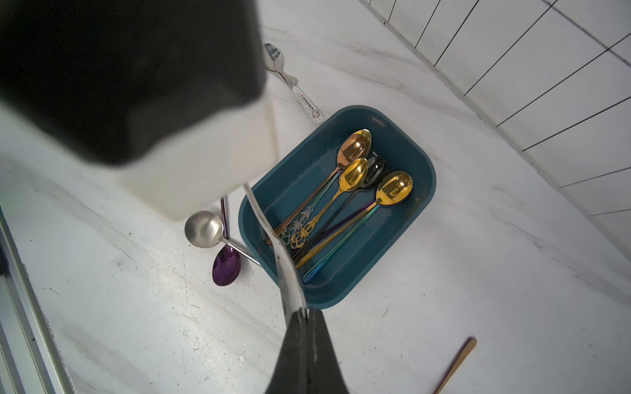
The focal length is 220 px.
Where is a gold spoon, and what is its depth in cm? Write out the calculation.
Position in the image: (351, 178)
Endpoints: (296, 248), (366, 159)
Apparent size = sqrt((366 - 296)^2 + (248 - 159)^2) = 113 px
Real size ≈ 15.9 cm
Distance = focal length * real size / apparent size = 220 * 15.9 / 113 = 31.0 cm
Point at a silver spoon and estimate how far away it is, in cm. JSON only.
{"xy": [274, 60], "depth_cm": 39.1}
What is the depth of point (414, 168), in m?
0.31
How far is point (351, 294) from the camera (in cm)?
30.8
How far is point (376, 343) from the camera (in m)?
0.29
